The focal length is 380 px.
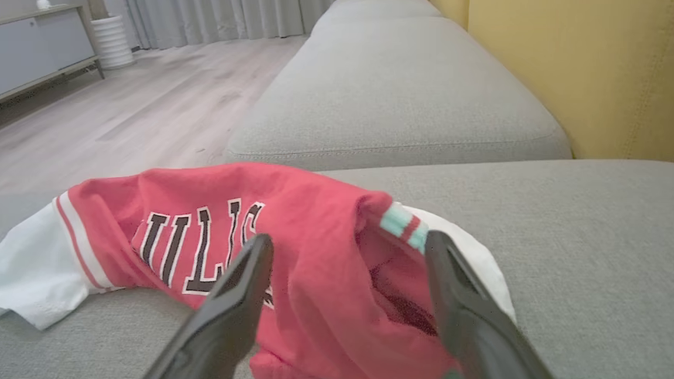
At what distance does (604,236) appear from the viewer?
28.4cm

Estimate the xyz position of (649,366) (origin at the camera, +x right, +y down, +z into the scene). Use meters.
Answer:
(0.168, 0.095, 0.191)

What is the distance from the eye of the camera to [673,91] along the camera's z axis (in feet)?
1.478

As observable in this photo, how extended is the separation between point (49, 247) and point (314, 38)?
1203 millimetres

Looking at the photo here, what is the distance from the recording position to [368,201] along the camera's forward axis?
0.145 m

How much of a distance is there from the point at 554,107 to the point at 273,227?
0.643m

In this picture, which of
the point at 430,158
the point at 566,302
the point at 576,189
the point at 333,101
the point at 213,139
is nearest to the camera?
the point at 566,302

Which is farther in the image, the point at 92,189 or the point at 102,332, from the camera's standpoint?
the point at 92,189

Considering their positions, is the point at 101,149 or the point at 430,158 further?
the point at 101,149

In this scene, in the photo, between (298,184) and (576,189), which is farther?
(576,189)

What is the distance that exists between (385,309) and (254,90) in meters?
2.095

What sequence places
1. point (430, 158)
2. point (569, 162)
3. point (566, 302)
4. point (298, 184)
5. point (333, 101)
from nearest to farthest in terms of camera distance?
point (298, 184)
point (566, 302)
point (569, 162)
point (430, 158)
point (333, 101)

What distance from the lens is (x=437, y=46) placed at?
0.946 metres

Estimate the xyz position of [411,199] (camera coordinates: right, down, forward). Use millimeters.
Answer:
(69, 9, 352)

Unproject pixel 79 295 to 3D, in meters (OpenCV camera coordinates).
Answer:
(-0.187, 0.077, 0.271)

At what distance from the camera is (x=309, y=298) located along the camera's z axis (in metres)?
0.161

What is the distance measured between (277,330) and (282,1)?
3677 mm

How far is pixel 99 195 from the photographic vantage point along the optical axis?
0.954 ft

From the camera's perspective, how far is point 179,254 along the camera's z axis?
25.3 centimetres

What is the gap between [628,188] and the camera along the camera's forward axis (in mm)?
347

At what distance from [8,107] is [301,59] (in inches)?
94.55

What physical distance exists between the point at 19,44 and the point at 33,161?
1.016m

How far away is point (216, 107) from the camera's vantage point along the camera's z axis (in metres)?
1.930
